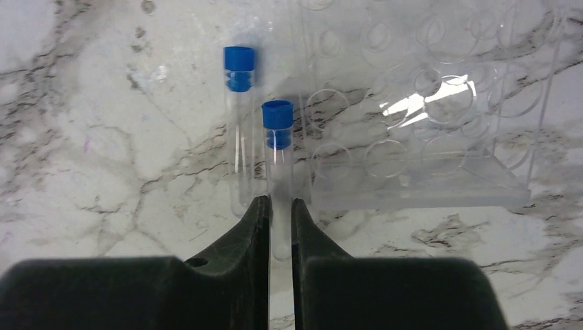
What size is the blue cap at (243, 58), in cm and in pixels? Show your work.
Actual size ≈ 1.2 cm
Endpoints: (224, 58), (254, 58)
Apparent size = 254 − 224 = 30 px
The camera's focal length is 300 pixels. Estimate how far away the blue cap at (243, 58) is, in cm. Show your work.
Distance from the camera = focal length × actual size / apparent size = 300 × 1.2 / 30 = 12.0 cm
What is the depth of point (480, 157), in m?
0.13
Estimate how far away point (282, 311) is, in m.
0.20
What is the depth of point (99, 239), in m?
0.19
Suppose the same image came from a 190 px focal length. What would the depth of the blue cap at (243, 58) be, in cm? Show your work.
Distance from the camera = focal length × actual size / apparent size = 190 × 1.2 / 30 = 7.6 cm
